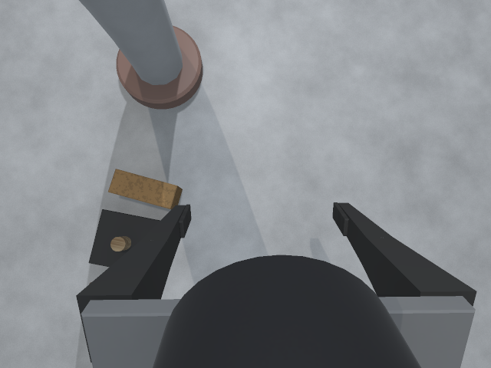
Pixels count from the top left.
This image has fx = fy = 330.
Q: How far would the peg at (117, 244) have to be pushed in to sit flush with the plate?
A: About 18 millimetres.
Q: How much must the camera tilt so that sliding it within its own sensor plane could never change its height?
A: About 7 degrees.
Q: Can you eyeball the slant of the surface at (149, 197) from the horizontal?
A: About 0 degrees.
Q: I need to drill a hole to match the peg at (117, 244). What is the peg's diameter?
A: About 14 millimetres.
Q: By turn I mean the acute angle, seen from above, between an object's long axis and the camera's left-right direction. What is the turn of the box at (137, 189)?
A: About 15 degrees.
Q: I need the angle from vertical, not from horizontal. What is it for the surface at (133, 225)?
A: About 90 degrees.
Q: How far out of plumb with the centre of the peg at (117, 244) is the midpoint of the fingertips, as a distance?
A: About 127 millimetres.
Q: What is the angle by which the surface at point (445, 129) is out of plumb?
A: About 90 degrees.
